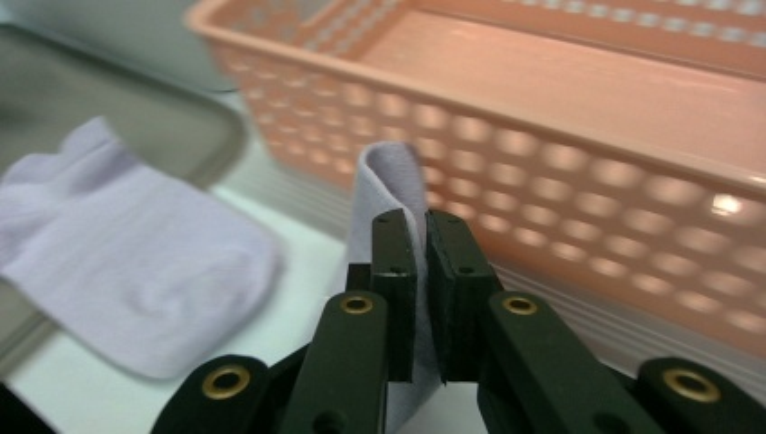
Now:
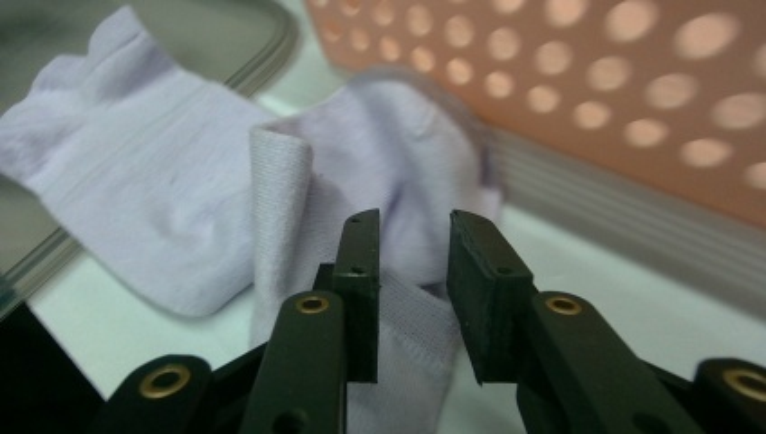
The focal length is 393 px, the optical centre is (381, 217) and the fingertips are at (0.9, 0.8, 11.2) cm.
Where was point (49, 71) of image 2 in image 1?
[21, 166]
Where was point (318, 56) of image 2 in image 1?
[264, 153]
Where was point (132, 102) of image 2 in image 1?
[102, 195]
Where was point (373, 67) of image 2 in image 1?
[306, 167]
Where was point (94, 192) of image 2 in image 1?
[72, 278]
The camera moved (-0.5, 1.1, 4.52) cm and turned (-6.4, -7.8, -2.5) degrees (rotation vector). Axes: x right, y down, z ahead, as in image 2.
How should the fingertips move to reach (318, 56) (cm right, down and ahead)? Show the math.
Match in image 1: (264, 153)
Lens distortion: small
Corrected for the turn = (264, 153) rotated by (6.4, 7.8, 2.5) degrees = (322, 106)
Disparity in y = 106 - 56 = 50 px
Pixels from centre = 106 - 217 = -111 px
Depth = (focal length * move down - pixels from centre * move ahead) / disparity = (393 * 1.1 - (-111) * 4.52) / 50 = (432.3 - (-501.72)) / 50 = 934.02 / 50 = 18.7 cm
Right of the camera = (x - centre x) * depth / focal length = (318 - 381) * 18.7 / 393 = -3.0 cm
Down from the camera = (y - centre y) * depth / focal length = (56 - 217) * 18.7 / 393 = -7.7 cm
Offset = (right, down, depth) - fingertips = (-3.0, -7.7, 18.7) - (0.9, 0.8, 11.2) = (-3.9, -8.5, 7.5) cm
If I closed now, would that point be between the fingertips? no
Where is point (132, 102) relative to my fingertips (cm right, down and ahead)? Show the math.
Match in image 1: (102, 195)
Lens distortion: small
Corrected for the turn = (102, 195) rotated by (6.4, 7.8, 2.5) degrees = (175, 144)
Disparity in x = 175 - 132 = 43 px
Pixels from centre = 175 - 381 = -206 px
Depth = (focal length * move right - pixels from centre * move ahead) / disparity = (393 * (-0.5) - (-206) * 4.52) / 43 = (-196.5 - (-931.12)) / 43 = 734.62 / 43 = 17.1 cm
Right of the camera = (x - centre x) * depth / focal length = (132 - 381) * 17.1 / 393 = -10.8 cm
Down from the camera = (y - centre y) * depth / focal length = (102 - 217) * 17.1 / 393 = -5.0 cm
Offset = (right, down, depth) - fingertips = (-10.8, -5.0, 17.1) - (0.9, 0.8, 11.2) = (-11.7, -5.8, 5.9) cm
If I closed now, would that point be between the fingertips? no
